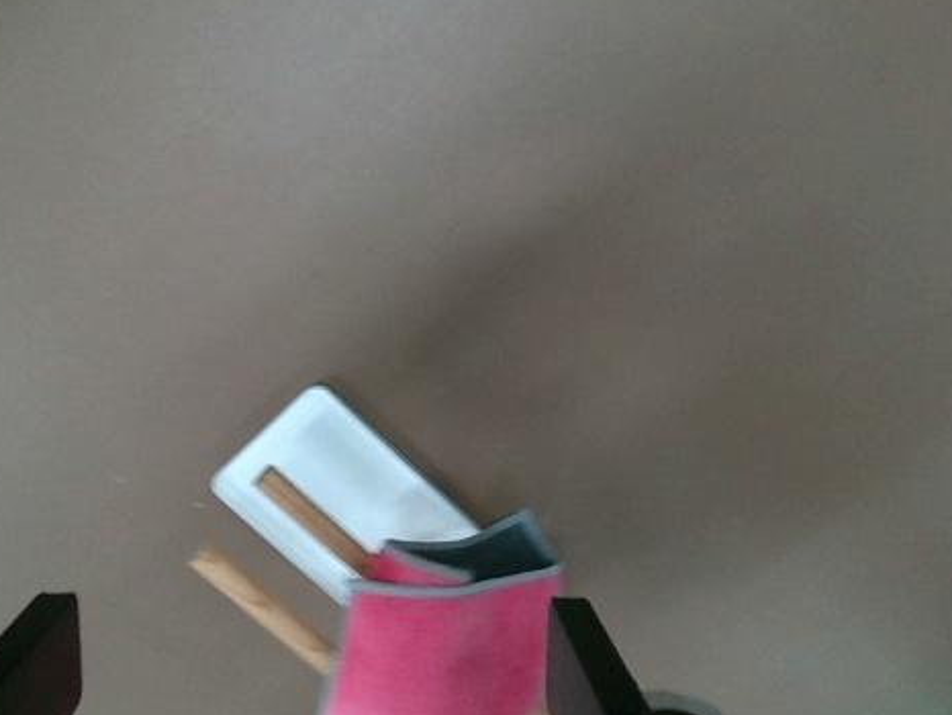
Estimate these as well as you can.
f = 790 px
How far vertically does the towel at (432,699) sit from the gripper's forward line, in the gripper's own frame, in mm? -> 161 down
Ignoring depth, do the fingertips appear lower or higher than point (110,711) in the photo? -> higher
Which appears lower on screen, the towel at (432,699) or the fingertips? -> the towel at (432,699)
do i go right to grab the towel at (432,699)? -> yes
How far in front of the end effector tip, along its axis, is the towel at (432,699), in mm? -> 231
